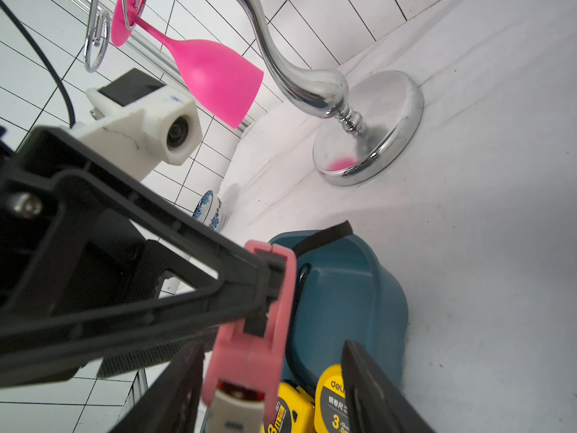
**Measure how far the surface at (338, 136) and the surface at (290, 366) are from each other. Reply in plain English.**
~27.5 cm

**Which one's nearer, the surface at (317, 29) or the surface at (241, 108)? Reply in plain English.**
The surface at (241, 108), by the look of it.

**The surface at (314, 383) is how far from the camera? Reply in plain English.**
That's 23.7 cm.

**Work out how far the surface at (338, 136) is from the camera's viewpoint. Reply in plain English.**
Somewhere near 34.3 cm.

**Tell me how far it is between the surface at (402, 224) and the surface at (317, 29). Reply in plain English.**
About 38.7 cm apart.

